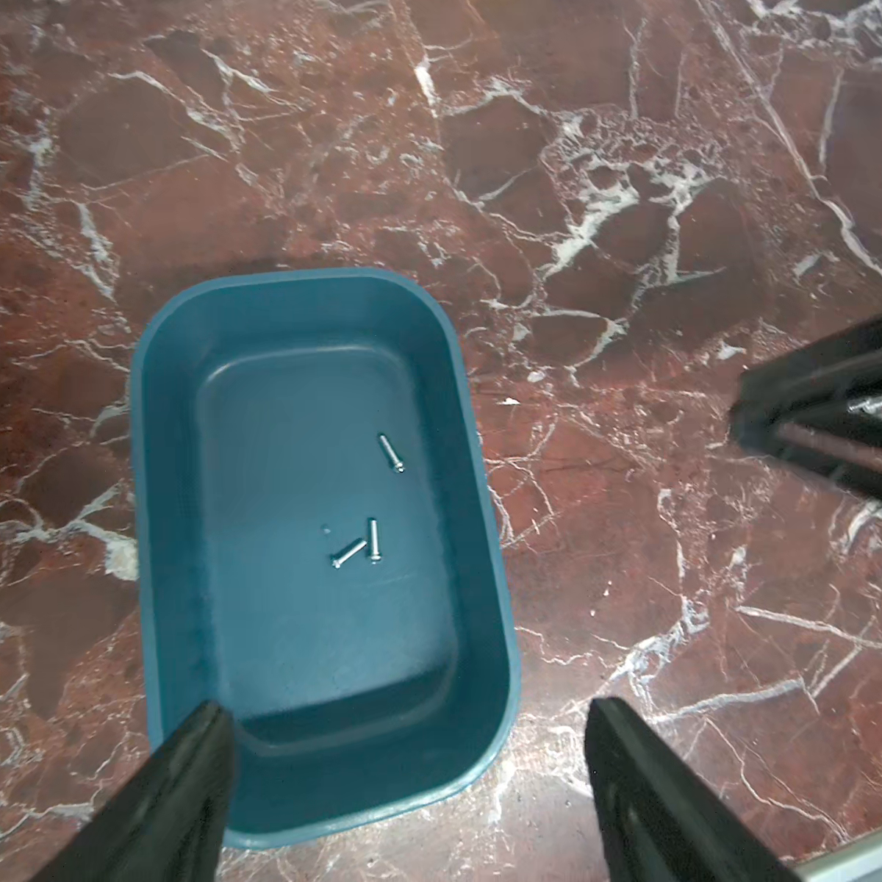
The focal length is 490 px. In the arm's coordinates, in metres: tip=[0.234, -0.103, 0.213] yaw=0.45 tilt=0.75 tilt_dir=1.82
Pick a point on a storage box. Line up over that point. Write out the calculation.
Storage box: pixel (168, 472)
Where the gripper would land: (343, 627)
Offset right in the image ≈ -0.093 m
Offset up in the image ≈ 0.074 m
Image right, in the arm's axes = (cos(yaw), sin(yaw)) = (cos(0.45), sin(0.45)) = (0.900, 0.435)
Image up, in the arm's axes = (-sin(yaw), cos(yaw)) = (-0.435, 0.900)
Move = offset right · image right + offset up · image up = -0.093 · (0.900, 0.435) + 0.074 · (-0.435, 0.900) = (-0.116, 0.026) m
New position = tip + move = (0.234, -0.103) + (-0.116, 0.026) = (0.118, -0.077) m
Length of the move = √((-0.116)² + 0.026²) = 0.119 m
Lined up before moving (within 0.02 m)? 0.119 ≥ 0.02, so no
